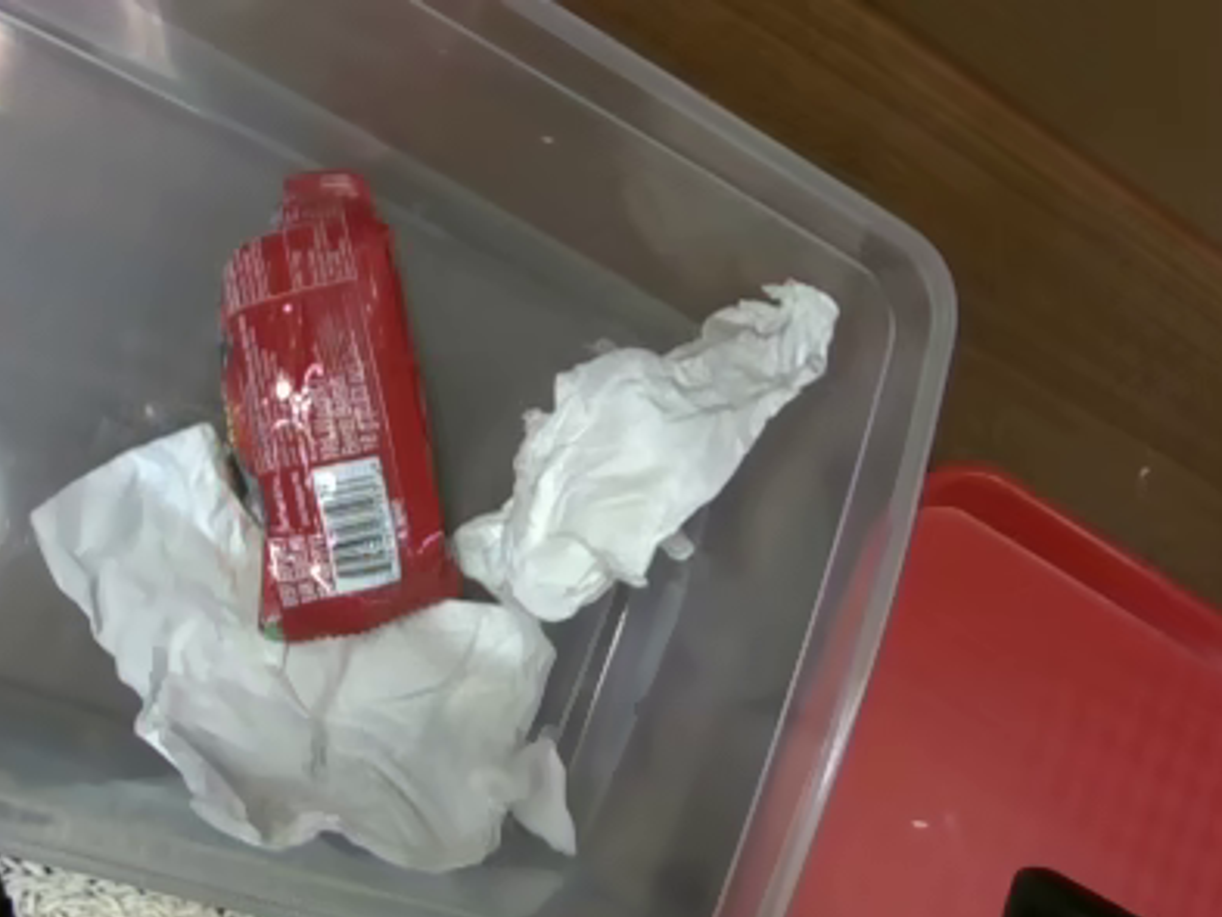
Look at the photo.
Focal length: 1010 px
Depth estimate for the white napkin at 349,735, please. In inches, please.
roughly 10.3 inches
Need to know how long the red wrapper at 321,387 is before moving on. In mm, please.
roughly 112 millimetres
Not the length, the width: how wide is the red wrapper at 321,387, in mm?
roughly 47 millimetres
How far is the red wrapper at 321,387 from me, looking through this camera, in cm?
roughly 25.0 centimetres
